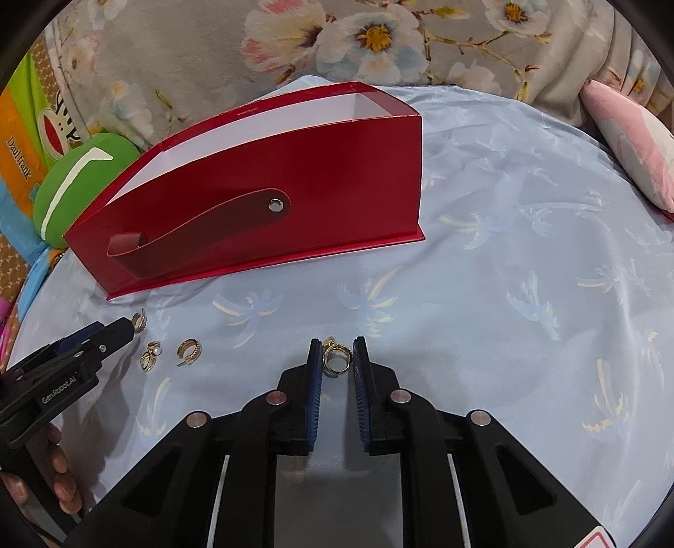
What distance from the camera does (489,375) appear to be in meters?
0.110

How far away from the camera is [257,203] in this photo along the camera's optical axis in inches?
5.91

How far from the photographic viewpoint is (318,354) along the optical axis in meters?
0.110

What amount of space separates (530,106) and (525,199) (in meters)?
0.396

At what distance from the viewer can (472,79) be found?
370 mm

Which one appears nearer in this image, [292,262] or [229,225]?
[229,225]

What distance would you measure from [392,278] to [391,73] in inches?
18.97

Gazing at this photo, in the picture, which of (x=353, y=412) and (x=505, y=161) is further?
(x=505, y=161)

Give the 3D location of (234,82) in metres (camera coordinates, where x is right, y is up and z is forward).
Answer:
(-0.219, 0.421, 0.394)

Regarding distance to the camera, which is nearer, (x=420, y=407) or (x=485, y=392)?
(x=420, y=407)

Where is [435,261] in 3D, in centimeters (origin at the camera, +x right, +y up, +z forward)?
(6.4, 1.5, 16.5)

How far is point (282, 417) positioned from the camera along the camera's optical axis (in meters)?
0.073

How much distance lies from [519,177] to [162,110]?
0.708 meters

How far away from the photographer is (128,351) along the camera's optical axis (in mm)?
151

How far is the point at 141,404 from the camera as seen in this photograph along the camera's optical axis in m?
0.121

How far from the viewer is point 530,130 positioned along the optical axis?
0.304 meters

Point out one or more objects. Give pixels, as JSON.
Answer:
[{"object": "gold ring-shaped earring", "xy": [335, 357]}]

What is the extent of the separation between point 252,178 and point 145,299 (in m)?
0.151
